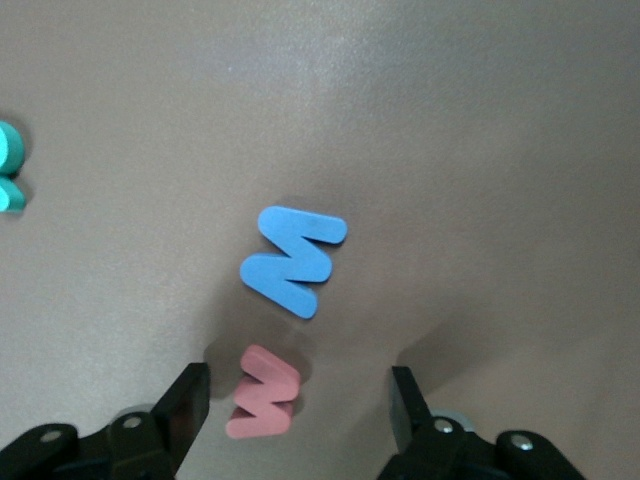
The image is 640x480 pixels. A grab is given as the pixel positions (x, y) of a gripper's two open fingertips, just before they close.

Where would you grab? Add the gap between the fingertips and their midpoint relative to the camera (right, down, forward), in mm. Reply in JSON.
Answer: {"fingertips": [[206, 391], [323, 410]], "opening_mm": 47, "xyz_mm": [-23, 61, 151]}

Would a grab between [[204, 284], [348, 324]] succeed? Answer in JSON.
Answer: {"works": false, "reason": "slips"}

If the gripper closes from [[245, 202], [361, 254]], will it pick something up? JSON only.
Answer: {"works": true}

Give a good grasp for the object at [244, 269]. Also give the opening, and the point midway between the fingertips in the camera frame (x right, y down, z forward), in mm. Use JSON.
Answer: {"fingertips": [[226, 226], [358, 281]], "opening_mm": 53, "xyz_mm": [-11, 4, 144]}

